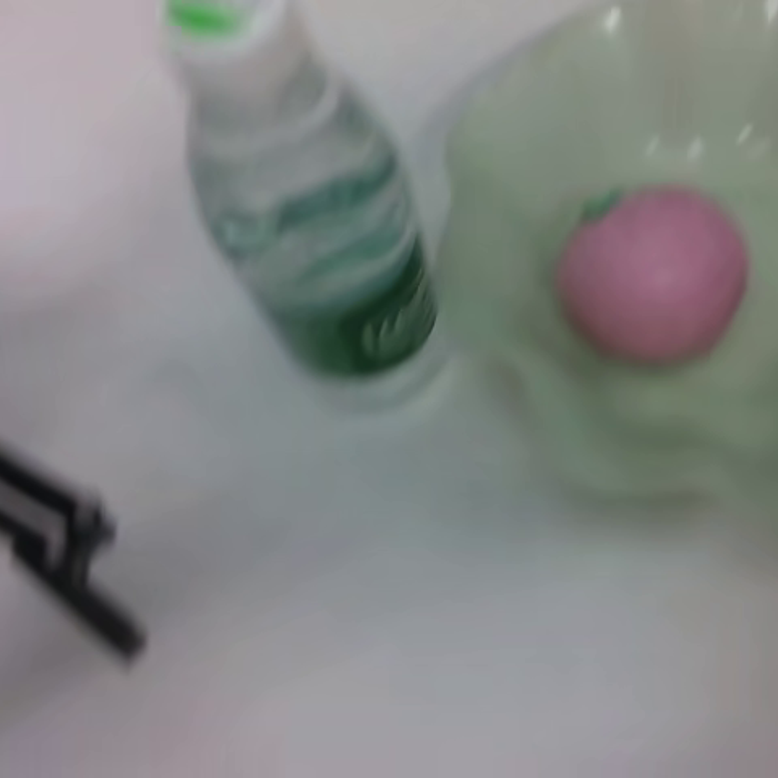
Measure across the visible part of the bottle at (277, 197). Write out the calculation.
True size: about 5.6 cm
Endpoints: (202, 219), (400, 162)
Size in pixels = sqrt((400 - 202)^2 + (219 - 162)^2) = 206 px
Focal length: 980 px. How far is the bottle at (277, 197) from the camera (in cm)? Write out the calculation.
Distance from the camera = focal length * true size / size in pixels = 980 * 5.6 / 206 = 26.6 cm
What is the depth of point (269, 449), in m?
0.361
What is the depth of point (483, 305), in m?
0.335
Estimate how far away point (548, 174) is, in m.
0.372
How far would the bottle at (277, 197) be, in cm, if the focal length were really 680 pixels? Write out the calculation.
Distance from the camera = focal length * true size / size in pixels = 680 * 5.6 / 206 = 18.5 cm
